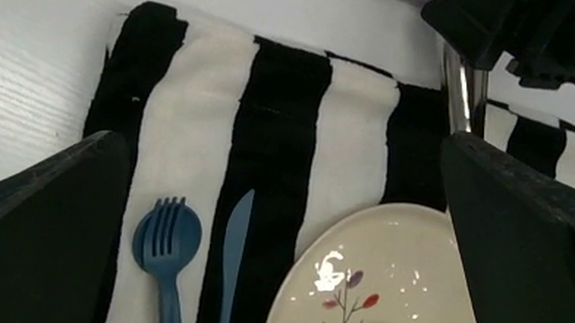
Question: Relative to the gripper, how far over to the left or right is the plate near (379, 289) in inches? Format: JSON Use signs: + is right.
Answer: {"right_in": 2.2}

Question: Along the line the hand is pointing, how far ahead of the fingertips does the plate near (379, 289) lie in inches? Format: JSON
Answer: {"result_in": 2.2}

